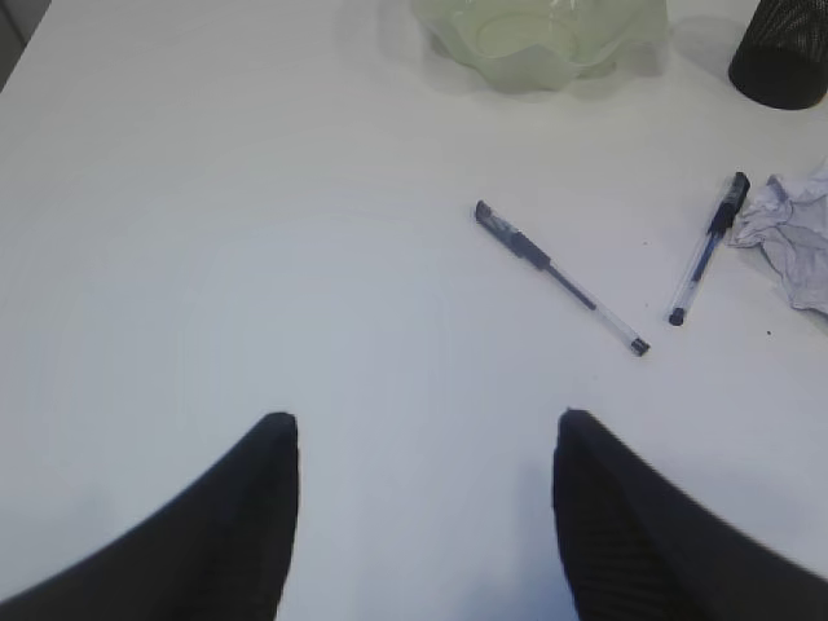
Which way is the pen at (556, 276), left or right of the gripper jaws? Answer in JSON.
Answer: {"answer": "right"}
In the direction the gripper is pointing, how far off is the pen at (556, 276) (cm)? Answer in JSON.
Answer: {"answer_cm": 29.2}
